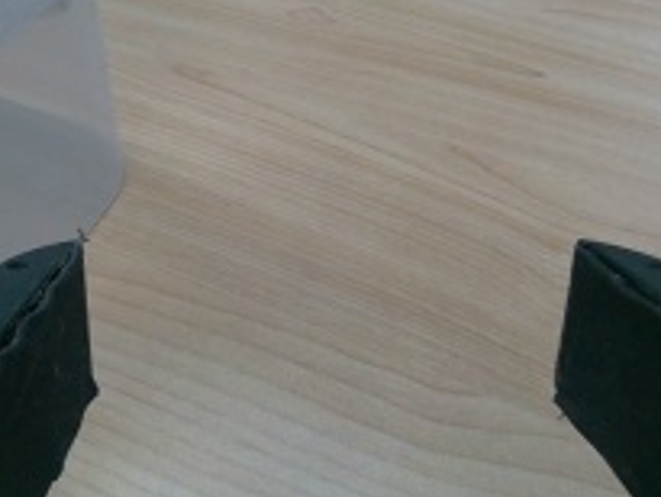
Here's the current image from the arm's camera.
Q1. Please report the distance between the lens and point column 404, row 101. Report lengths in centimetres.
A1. 28.2

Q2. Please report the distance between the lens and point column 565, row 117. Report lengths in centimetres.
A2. 28.3

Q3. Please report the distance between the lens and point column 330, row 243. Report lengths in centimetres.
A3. 23.7

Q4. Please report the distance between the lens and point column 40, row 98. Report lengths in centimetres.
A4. 18.5

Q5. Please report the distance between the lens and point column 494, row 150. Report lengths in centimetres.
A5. 26.9

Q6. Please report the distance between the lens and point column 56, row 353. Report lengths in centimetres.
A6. 8.3

